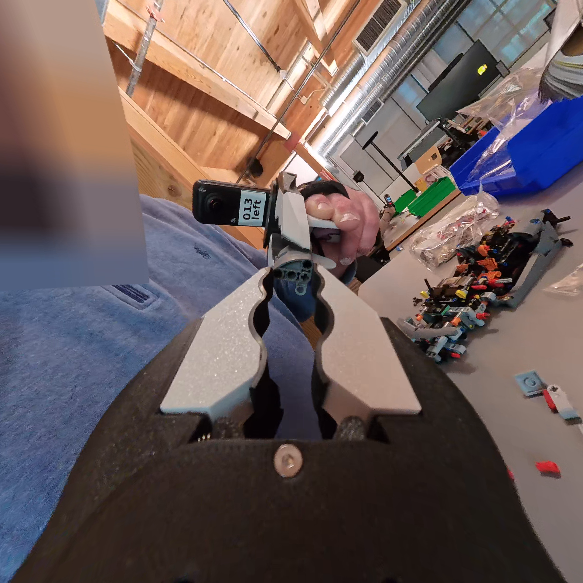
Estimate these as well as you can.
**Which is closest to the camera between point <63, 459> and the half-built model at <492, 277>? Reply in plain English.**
Point <63, 459> is closer to the camera.

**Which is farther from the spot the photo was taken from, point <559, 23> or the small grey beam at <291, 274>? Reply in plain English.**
My answer is point <559, 23>.

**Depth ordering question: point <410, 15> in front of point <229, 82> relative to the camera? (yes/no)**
No

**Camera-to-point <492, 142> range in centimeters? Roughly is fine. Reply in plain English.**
Maybe 54 centimetres.

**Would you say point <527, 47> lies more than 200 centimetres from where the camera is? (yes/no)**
Yes

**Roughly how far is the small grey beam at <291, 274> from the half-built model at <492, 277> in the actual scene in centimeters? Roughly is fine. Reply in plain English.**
Around 29 centimetres, point to point.

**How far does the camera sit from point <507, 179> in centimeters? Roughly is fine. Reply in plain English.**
42 centimetres.

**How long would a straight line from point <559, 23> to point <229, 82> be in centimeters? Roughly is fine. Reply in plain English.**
Approximately 391 centimetres.

